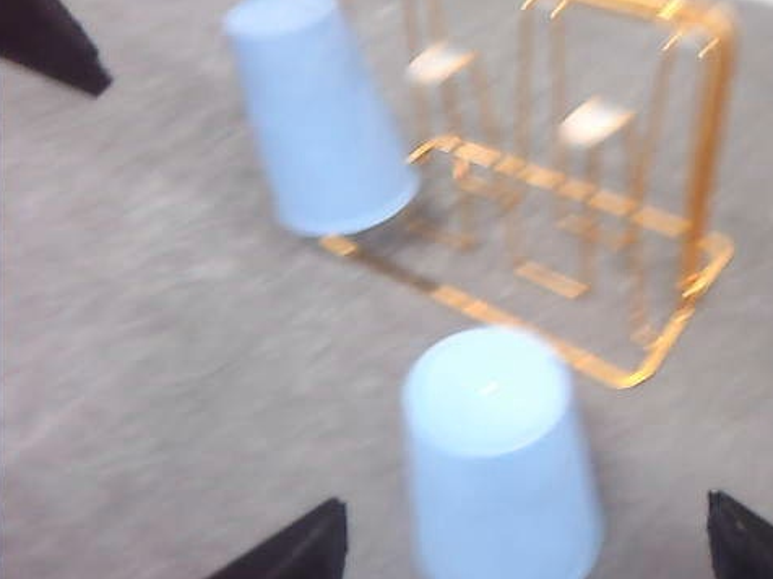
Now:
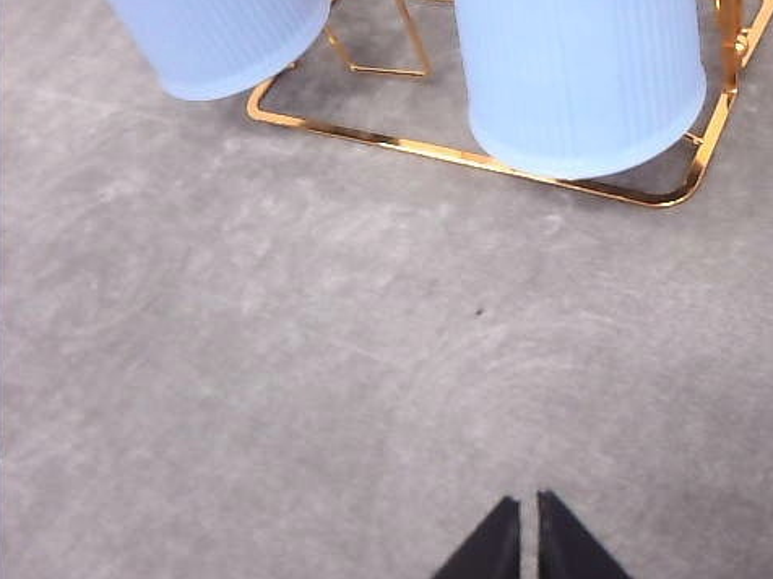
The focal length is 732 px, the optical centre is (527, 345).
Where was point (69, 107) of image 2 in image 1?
[172, 195]
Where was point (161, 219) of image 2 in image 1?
[239, 305]
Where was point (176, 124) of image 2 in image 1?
[260, 232]
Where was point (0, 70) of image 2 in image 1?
[113, 146]
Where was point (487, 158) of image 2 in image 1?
[503, 316]
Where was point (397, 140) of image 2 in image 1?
[437, 286]
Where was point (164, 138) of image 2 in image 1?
[251, 241]
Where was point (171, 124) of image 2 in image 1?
[256, 231]
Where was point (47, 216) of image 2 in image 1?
[142, 279]
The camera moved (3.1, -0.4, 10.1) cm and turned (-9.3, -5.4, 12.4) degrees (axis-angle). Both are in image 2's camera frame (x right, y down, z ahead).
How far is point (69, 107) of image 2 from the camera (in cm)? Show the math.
Same point in image 1: (172, 195)
Lens distortion: small
Corrected for the turn = (172, 195) rotated by (9.3, 5.4, -12.4) degrees = (206, 150)
Shift in x = 206 − 69 = 137 px
Pixels from centre = 206 − 527 = -321 px
Depth = (focal length × move right − pixels from centre × move ahead) ÷ shift = (732 × 3.1 − (-321) × 10.1) ÷ 137 = (2269.2 − (-3242.1)) ÷ 137 = 5511.3 ÷ 137 = 40.2 cm
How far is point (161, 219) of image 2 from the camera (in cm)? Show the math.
Same point in image 1: (239, 305)
Lens distortion: small
Corrected for the turn = (239, 305) rotated by (9.3, 5.4, -12.4) degrees = (297, 243)
Shift in x = 297 − 161 = 136 px
Pixels from centre = 297 − 527 = -230 px
Depth = (focal length × move right − pixels from centre × move ahead) ÷ shift = (732 × 3.1 − (-230) × 10.1) ÷ 136 = (2269.2 − (-2323)) ÷ 136 = 4592.2 ÷ 136 = 33.8 cm
